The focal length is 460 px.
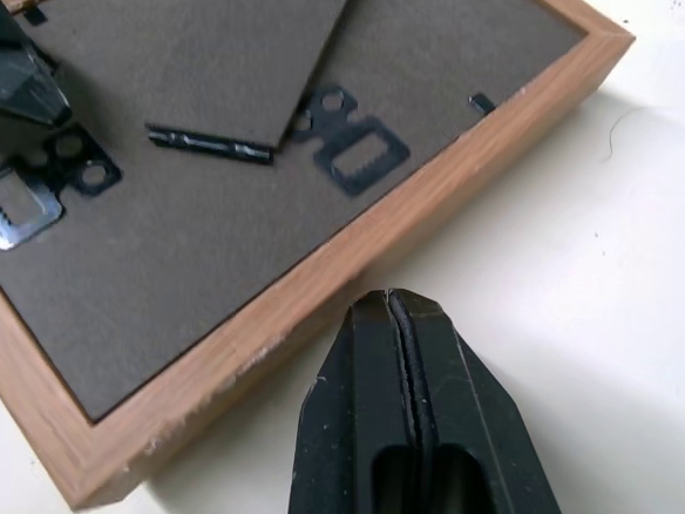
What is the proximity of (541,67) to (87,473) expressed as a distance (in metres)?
0.134

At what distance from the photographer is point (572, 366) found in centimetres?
11.0

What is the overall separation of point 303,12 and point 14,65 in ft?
0.231

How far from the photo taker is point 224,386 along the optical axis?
8.3 centimetres

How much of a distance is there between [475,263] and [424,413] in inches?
2.73

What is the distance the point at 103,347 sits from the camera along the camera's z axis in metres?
0.085

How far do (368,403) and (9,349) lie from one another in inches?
2.72

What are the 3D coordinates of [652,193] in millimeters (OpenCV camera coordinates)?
(90, -19, 133)

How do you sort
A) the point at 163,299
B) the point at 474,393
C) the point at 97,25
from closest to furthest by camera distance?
the point at 474,393 → the point at 163,299 → the point at 97,25

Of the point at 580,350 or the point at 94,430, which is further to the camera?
the point at 580,350

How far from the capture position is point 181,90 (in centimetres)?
11.4

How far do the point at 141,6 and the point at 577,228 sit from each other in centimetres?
13.6

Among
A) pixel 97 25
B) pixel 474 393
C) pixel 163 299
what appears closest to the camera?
pixel 474 393

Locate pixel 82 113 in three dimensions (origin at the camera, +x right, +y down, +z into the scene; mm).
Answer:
(-63, -35, 112)

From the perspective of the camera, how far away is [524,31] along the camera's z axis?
4.94 inches

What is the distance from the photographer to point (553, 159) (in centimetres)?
14.0

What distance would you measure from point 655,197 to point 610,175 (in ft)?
0.044

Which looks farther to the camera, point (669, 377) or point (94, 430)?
point (669, 377)

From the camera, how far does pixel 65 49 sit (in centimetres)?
12.2

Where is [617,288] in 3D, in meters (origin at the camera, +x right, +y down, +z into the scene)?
(0.072, 0.008, 0.120)

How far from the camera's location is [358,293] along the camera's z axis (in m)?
0.100

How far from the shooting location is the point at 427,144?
108 mm

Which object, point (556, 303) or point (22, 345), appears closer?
point (22, 345)
